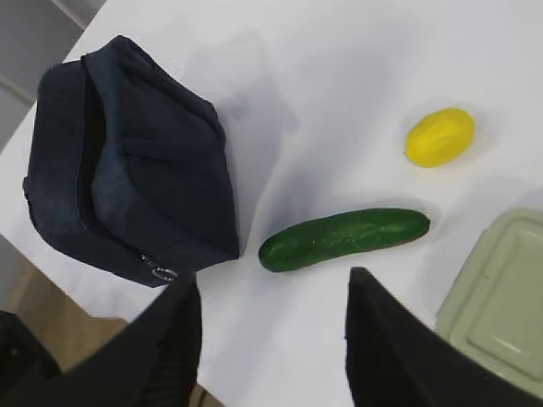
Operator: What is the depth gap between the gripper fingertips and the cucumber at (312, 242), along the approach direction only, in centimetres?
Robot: 28.7 centimetres.
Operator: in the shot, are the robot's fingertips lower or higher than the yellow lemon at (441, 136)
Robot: Lower.
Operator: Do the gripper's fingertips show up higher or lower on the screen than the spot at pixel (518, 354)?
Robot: Higher.
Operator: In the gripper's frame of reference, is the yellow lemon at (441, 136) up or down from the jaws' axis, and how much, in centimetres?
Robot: 4.1 centimetres down.
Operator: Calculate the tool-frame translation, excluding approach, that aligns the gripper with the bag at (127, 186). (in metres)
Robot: 0.111 metres to the left and 0.066 metres down.
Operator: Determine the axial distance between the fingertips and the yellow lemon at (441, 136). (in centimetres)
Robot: 30.3 centimetres.
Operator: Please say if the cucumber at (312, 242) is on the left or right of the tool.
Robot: Right.
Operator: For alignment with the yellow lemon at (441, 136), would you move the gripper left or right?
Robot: Right.
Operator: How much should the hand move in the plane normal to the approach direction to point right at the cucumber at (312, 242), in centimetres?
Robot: 4.6 centimetres to the right and 14.2 centimetres down.
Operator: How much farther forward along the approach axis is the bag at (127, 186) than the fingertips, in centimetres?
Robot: 24.6 centimetres.
